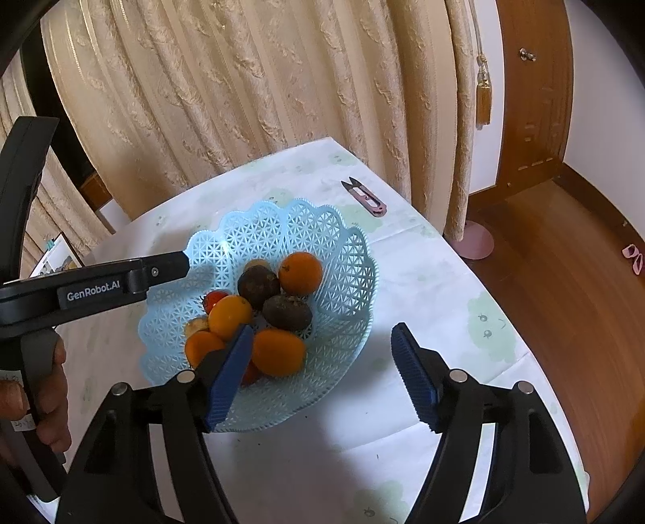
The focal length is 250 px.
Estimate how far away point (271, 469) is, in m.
0.134
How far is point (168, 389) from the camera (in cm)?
6.3
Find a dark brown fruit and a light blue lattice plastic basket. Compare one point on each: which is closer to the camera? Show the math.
Dark brown fruit: at (290, 313), depth ≈ 18.3 cm
Light blue lattice plastic basket: at (267, 231), depth ≈ 25.9 cm
Comparison: 18.3 < 25.9
Closer to the camera: dark brown fruit
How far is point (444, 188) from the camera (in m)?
0.812
